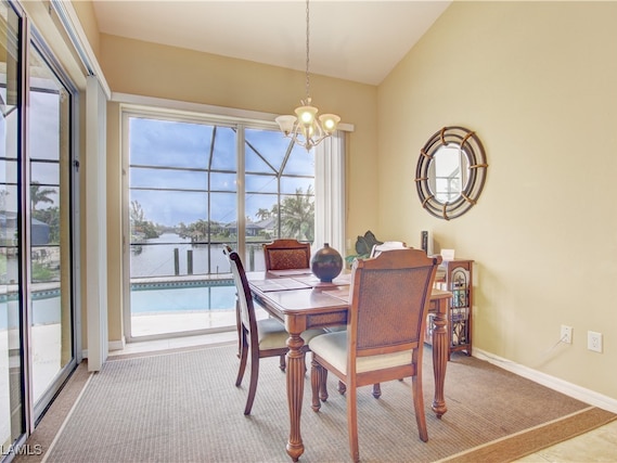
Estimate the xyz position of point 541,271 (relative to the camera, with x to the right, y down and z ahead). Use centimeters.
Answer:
(170, 29, 251)

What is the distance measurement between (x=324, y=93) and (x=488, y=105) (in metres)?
1.86

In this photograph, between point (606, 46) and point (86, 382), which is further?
point (86, 382)

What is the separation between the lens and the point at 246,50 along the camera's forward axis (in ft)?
11.8

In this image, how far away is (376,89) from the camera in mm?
4392

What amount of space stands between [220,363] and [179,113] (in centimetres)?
244

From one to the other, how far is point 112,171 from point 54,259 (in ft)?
3.55

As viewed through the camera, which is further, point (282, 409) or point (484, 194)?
point (484, 194)

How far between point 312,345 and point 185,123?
9.06 ft

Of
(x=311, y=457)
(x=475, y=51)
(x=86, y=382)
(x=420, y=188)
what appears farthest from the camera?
(x=420, y=188)

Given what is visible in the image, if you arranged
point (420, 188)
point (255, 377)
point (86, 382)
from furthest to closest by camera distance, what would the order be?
1. point (420, 188)
2. point (86, 382)
3. point (255, 377)

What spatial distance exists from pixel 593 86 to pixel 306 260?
8.00 ft

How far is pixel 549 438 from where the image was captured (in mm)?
1831

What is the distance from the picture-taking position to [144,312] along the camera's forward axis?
399 centimetres

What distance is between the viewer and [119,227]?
131 inches

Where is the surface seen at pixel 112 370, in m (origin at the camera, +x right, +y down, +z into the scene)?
(-1.55, 1.10, 2.79)

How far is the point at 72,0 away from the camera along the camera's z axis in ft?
7.21

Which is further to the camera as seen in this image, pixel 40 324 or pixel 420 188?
pixel 420 188

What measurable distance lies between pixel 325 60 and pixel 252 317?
3.04m

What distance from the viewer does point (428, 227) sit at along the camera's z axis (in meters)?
3.57

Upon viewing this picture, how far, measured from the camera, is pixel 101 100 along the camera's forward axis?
9.62 feet

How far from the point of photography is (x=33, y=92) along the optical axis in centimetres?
215

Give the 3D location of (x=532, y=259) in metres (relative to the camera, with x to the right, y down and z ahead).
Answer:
(1.67, 0.21, 2.57)
